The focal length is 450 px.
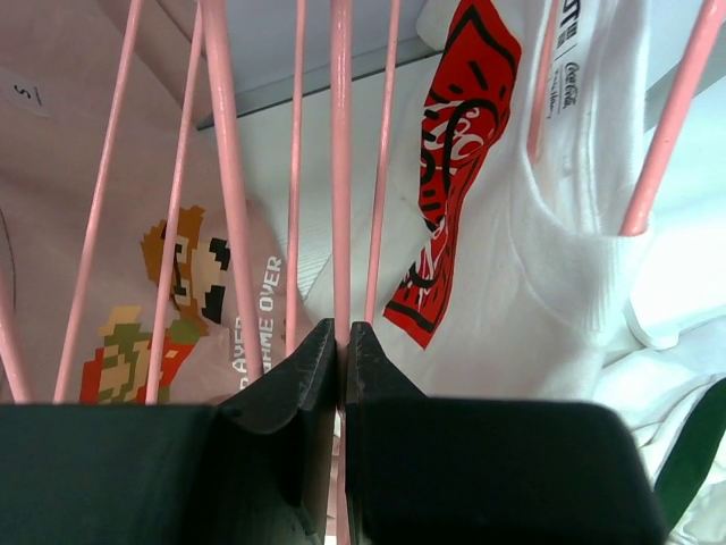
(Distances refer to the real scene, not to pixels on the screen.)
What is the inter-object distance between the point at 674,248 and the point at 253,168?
41.6cm

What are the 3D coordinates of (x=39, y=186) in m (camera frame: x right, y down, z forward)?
(-0.149, -0.043, 0.204)

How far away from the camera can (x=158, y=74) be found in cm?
30.9

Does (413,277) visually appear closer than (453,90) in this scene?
No

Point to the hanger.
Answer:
[342, 170]

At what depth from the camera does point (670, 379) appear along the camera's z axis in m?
0.366

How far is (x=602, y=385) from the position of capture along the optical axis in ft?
1.194

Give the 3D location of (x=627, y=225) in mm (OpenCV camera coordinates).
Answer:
(60, -12, 99)

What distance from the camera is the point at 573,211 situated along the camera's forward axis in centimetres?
12.8

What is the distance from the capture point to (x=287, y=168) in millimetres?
439

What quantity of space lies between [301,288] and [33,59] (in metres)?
0.268

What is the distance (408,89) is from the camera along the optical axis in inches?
17.10

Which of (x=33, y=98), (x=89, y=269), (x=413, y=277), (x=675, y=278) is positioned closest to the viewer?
(x=33, y=98)

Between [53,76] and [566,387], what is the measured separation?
0.834 ft

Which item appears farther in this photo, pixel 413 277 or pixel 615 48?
pixel 413 277

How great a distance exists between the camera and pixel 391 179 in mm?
426

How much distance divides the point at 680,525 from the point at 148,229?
0.325 meters

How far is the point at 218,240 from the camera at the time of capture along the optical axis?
1.270 feet
